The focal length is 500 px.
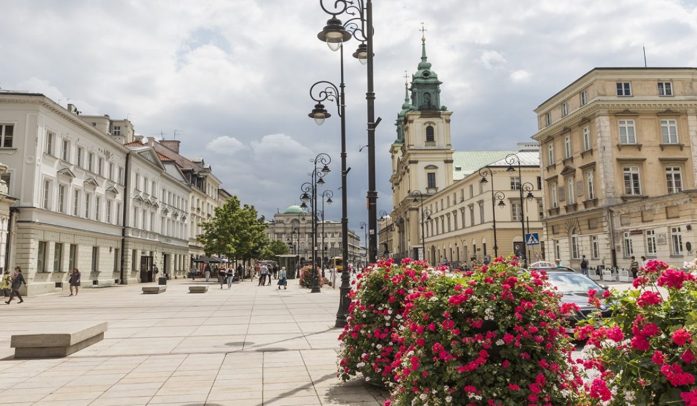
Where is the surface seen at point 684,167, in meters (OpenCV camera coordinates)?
(25.21, -2.68, 37.59)

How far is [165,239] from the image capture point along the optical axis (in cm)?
5394

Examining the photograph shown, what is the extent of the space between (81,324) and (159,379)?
420cm

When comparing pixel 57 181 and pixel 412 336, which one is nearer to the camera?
pixel 412 336

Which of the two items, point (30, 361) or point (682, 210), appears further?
point (682, 210)

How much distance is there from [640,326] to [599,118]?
127 ft

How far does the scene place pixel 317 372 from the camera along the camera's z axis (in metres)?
7.53

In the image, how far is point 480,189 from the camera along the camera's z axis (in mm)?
62250

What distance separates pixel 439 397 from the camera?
4.00 meters

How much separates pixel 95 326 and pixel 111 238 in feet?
105

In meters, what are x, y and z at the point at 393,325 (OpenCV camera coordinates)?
(0.55, 1.49, 6.12)

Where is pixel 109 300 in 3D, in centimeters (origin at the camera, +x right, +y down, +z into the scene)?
(-1135, 465, 2380)

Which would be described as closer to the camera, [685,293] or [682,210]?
[685,293]

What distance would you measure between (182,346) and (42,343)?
2.45 metres

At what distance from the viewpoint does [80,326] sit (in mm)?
9922

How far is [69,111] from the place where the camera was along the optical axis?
3105 cm

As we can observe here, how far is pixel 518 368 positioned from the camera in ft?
13.0

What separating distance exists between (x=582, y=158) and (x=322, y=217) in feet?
71.9

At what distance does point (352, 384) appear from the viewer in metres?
6.73

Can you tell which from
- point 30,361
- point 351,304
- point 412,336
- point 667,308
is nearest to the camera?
point 667,308

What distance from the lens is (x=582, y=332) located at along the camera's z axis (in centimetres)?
324

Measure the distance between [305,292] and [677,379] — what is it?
29512 mm

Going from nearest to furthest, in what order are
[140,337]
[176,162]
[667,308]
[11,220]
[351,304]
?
[667,308], [351,304], [140,337], [11,220], [176,162]
